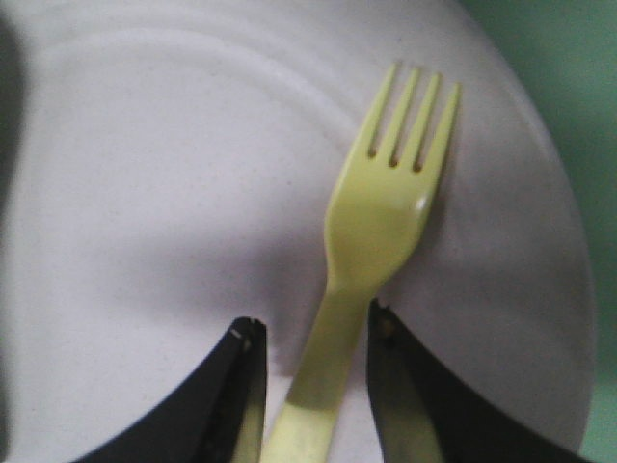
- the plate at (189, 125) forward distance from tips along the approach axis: 37 millimetres
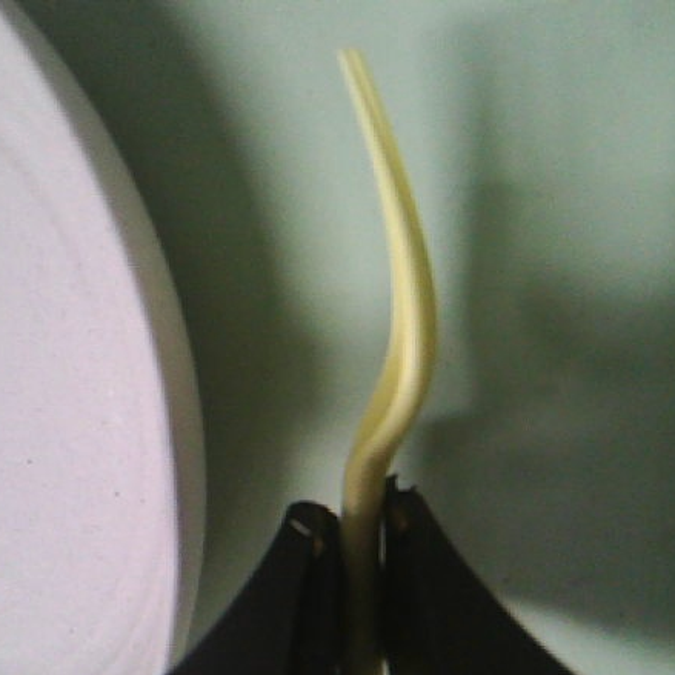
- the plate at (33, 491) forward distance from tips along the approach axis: 59 millimetres
